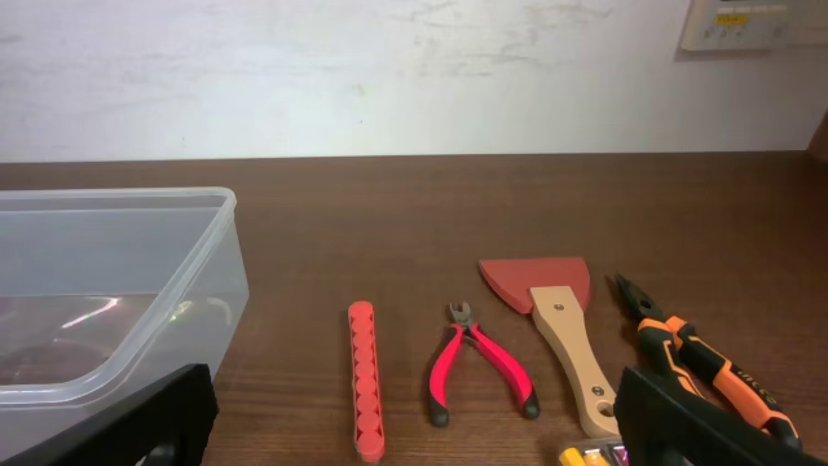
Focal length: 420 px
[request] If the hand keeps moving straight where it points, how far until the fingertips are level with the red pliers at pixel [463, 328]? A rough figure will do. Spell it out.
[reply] nineteen centimetres
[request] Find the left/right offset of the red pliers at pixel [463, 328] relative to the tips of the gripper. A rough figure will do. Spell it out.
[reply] right four centimetres
